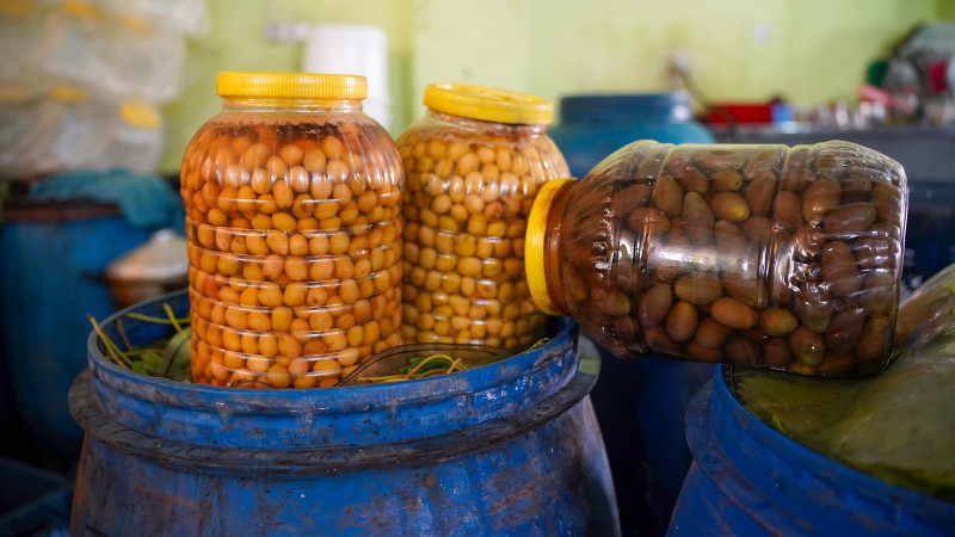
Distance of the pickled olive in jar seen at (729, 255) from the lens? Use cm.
66.5 centimetres
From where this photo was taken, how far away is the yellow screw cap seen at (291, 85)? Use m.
0.710 metres
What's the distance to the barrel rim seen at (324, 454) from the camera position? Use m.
0.659 metres
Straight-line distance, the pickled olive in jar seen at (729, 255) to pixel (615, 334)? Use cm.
11.1 centimetres
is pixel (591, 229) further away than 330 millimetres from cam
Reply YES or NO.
YES
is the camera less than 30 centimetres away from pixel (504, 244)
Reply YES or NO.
NO
